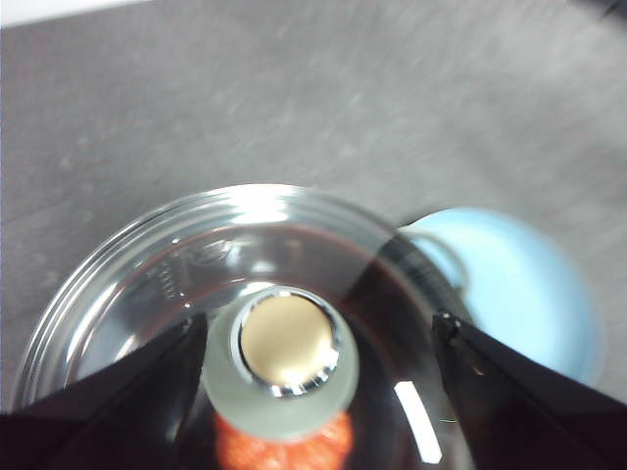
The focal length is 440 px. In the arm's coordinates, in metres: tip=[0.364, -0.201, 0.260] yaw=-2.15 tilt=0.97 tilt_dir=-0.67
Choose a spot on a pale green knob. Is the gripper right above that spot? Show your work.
Pale green knob: at (283, 357)
Where the gripper would land: (303, 382)
Gap right in the picture ~ -0.009 m
Gap up in the picture ~ 0.008 m
Picture right, in the arm's axes = (cos(yaw), sin(yaw)) = (cos(-2.15), sin(-2.15)) = (-0.547, -0.837)
Picture up, in the arm's axes = (-sin(yaw), cos(yaw)) = (0.837, -0.547)
Move = gap right * picture right + gap up * picture up = -0.009 * (-0.547, -0.837) + 0.008 * (0.837, -0.547) = (0.012, 0.003) m
New position = tip + move = (0.364, -0.201) + (0.012, 0.003) = (0.376, -0.198) m
Distance to move = sqrt(0.012**2 + 0.003**2) = 0.012 m
Lined up (within 0.02 m)? 0.012 < 0.02, so yes
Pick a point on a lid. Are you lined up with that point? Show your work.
Lid: at (186, 275)
Where the gripper would land: (303, 382)
Gap right in the picture ~ -0.066 m
Gap up in the picture ~ 0.080 m
Picture right, in the arm's axes = (cos(yaw), sin(yaw)) = (cos(-2.15), sin(-2.15)) = (-0.547, -0.837)
Picture up, in the arm's axes = (-sin(yaw), cos(yaw)) = (0.837, -0.547)
Move = gap right * picture right + gap up * picture up = -0.066 * (-0.547, -0.837) + 0.080 * (0.837, -0.547) = (0.103, 0.011) m
New position = tip + move = (0.364, -0.201) + (0.103, 0.011) = (0.467, -0.190) m
Distance to move = sqrt(0.103**2 + 0.011**2) = 0.104 m
Lined up (within 0.02 m)? 0.104 >= 0.02, so no
